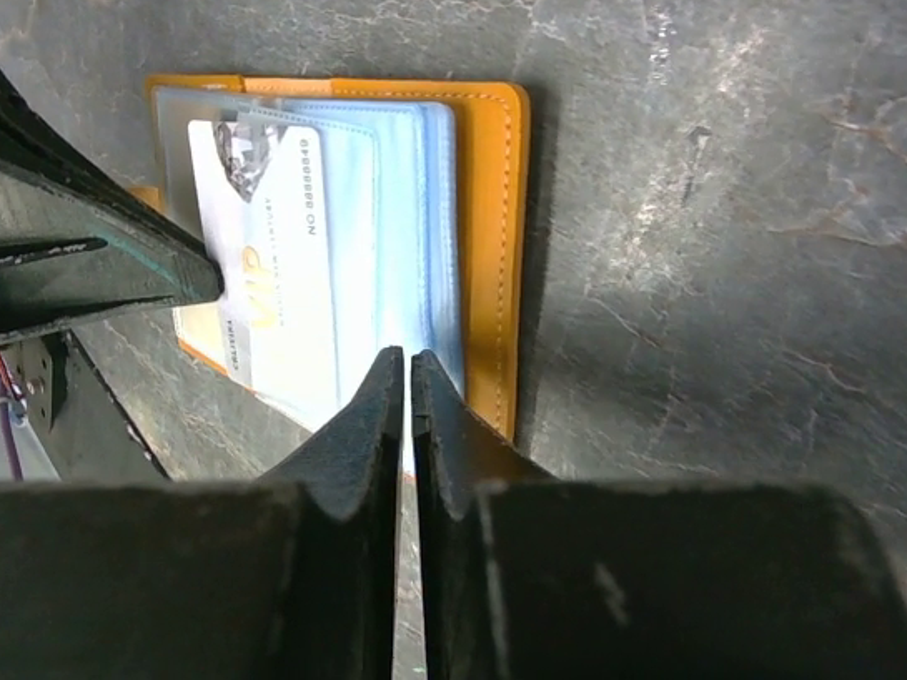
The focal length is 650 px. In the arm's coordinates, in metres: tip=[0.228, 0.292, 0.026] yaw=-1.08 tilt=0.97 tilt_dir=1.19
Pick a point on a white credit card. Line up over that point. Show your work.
White credit card: pixel (257, 168)
Spot straight below the gripper: (451, 347)
Error right in the picture ~ -0.056 m
Error up in the picture ~ 0.044 m
Picture right, in the arm's axes = (cos(yaw), sin(yaw)) = (cos(-1.08), sin(-1.08)) = (0.471, -0.882)
Picture up, in the arm's axes = (-sin(yaw), cos(yaw)) = (0.882, 0.471)
Move = error right * picture right + error up * picture up = -0.056 * (0.471, -0.882) + 0.044 * (0.882, 0.471) = (0.012, 0.070) m
Goal = tip + move = (0.228, 0.292) + (0.012, 0.070) = (0.240, 0.362) m
Length of the move = sqrt(0.012**2 + 0.070**2) = 0.071 m
Lined up to begin with (within 0.02 m)? 0.071 >= 0.02, so no
